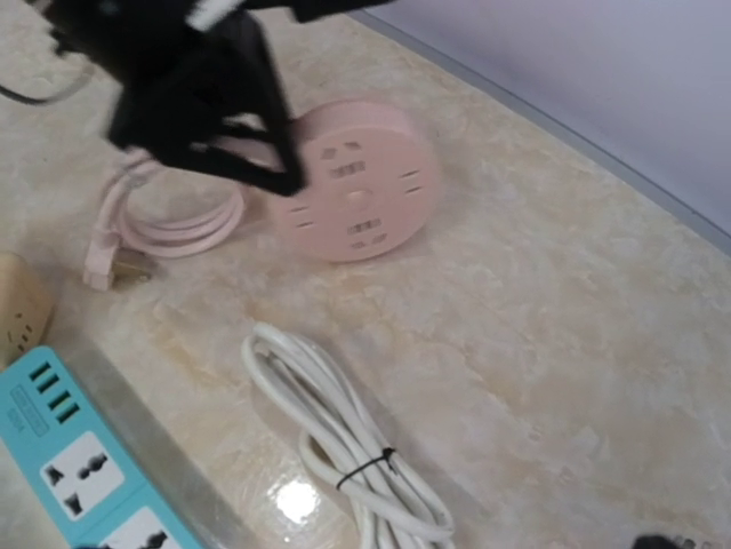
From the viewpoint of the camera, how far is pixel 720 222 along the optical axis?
1.390 ft

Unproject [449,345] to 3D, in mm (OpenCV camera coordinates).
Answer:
(53, 43, 345)

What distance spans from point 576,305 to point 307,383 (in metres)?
0.182

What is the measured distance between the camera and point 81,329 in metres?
0.336

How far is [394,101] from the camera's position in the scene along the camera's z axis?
46.4 centimetres

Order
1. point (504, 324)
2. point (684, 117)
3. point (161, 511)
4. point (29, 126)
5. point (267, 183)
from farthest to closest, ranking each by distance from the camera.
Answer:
1. point (29, 126)
2. point (684, 117)
3. point (504, 324)
4. point (267, 183)
5. point (161, 511)

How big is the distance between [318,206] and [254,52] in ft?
0.334

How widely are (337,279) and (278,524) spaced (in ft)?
0.500

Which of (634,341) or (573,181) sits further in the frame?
(573,181)

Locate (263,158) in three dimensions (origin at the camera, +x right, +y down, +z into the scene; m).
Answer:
(-0.049, -0.059, 0.293)

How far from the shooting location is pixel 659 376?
340mm

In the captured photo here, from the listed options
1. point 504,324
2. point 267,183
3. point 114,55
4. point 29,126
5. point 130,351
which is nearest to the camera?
point 114,55

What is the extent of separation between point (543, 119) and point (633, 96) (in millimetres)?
82

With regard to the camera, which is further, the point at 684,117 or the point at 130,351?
the point at 684,117

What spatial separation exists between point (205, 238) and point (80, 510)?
187 mm

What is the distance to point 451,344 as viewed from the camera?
0.346m

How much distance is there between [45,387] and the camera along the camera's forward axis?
282mm

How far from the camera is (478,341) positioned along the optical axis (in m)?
0.348

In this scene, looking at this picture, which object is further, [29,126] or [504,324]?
[29,126]

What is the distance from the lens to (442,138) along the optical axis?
44.3cm

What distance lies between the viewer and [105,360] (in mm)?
326

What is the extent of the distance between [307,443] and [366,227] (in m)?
0.130

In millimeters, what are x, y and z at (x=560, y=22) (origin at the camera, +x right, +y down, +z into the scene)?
(158, -199, 426)
